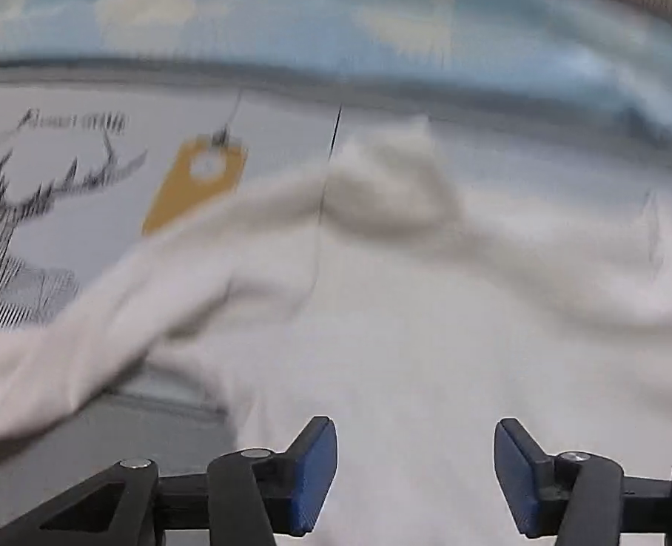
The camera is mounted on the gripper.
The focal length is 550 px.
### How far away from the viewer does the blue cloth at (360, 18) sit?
about 59.4 cm

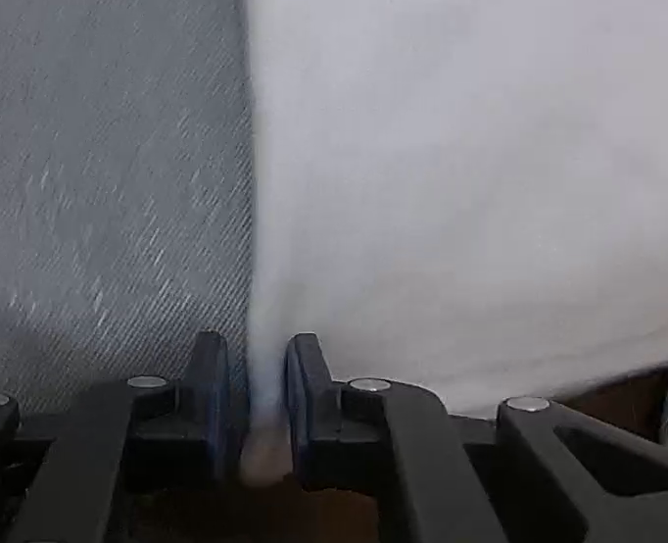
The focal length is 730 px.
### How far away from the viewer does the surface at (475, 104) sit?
about 17.5 cm

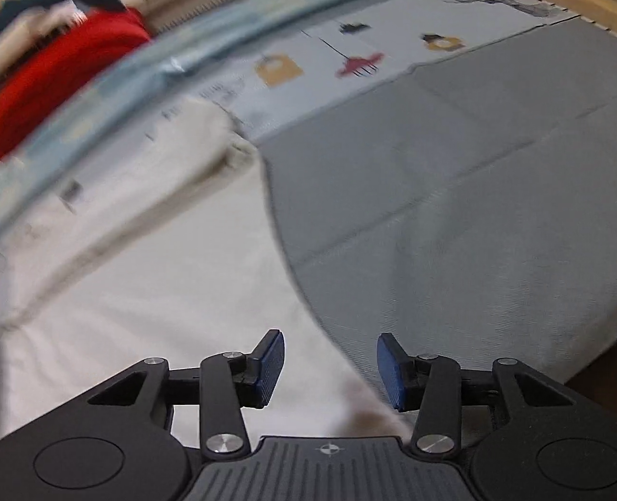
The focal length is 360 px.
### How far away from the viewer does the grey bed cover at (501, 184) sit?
about 26.7 cm

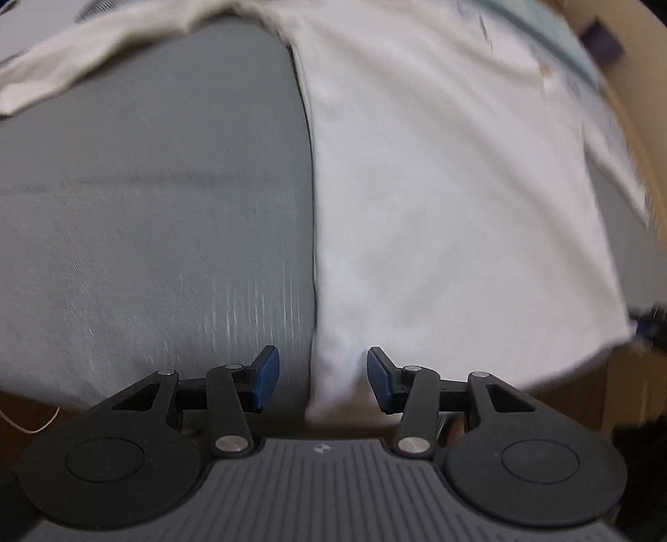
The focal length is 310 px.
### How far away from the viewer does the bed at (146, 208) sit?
about 16.5 cm

